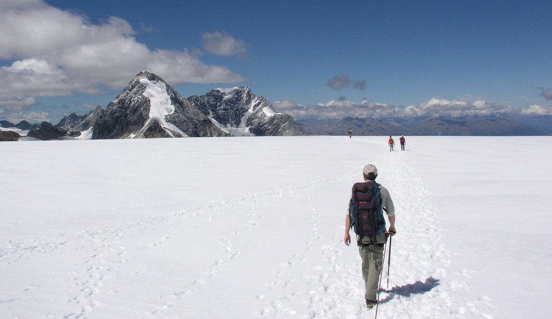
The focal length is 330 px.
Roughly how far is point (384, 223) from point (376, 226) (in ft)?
0.94

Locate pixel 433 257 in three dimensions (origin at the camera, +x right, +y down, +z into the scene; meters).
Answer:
(4.15, 2.58, 8.70)

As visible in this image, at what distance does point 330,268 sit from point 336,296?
1372mm

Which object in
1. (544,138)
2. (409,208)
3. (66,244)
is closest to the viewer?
(66,244)

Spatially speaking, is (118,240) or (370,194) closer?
(370,194)

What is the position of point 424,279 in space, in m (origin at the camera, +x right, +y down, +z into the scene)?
(3.37, 2.72, 7.48)

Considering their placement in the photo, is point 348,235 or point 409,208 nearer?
point 348,235

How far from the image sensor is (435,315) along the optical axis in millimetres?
6074

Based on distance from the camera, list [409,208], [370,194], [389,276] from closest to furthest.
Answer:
[370,194], [389,276], [409,208]

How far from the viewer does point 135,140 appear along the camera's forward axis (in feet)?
242

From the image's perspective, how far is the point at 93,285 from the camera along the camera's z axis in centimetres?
757

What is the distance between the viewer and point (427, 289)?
6.96 m

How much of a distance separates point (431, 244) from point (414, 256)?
46.1 inches

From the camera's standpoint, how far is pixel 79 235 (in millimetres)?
11266

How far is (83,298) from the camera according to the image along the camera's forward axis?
696 cm

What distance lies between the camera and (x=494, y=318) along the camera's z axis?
19.4 ft

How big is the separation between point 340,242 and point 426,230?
3.15 meters

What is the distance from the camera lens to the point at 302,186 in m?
19.6

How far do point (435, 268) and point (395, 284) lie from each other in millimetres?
1419

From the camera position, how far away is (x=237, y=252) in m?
9.47

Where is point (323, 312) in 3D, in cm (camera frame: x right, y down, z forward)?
(91, 290, 626)

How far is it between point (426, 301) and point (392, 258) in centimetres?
217

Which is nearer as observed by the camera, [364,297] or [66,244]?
[364,297]
